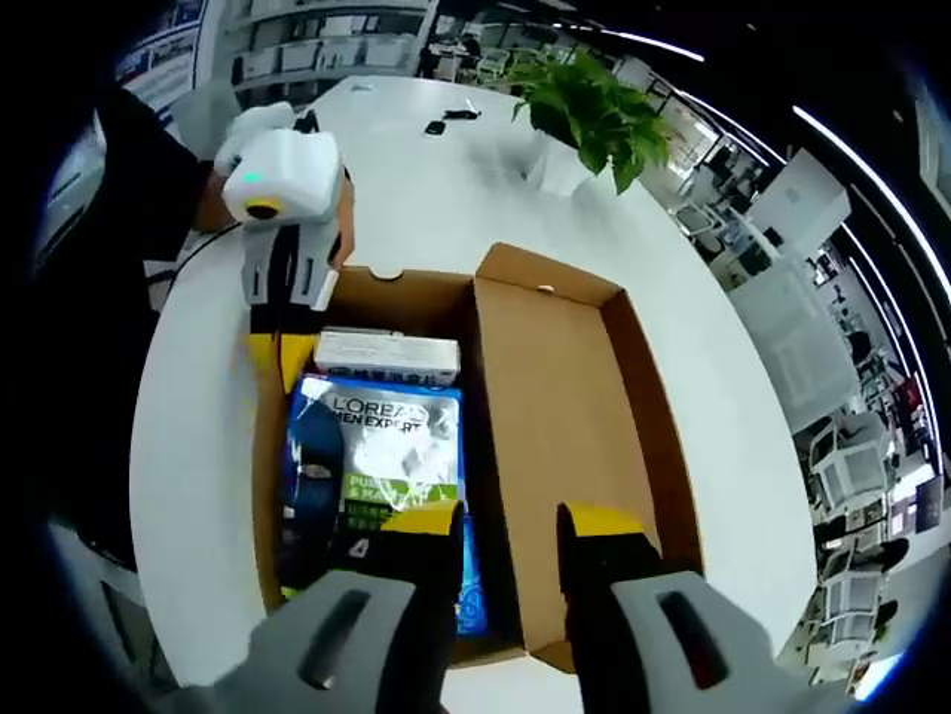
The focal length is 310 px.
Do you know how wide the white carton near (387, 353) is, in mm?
I'd estimate 38 millimeters.
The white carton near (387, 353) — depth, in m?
Looks like 0.236 meters.
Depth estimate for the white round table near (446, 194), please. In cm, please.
Roughly 48.8 centimeters.
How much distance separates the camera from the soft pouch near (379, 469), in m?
0.194 meters, roughly.
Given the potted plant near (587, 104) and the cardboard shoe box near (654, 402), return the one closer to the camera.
Closer: the cardboard shoe box
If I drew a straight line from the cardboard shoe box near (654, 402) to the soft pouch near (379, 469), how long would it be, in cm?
My estimate is 23.8 centimeters.
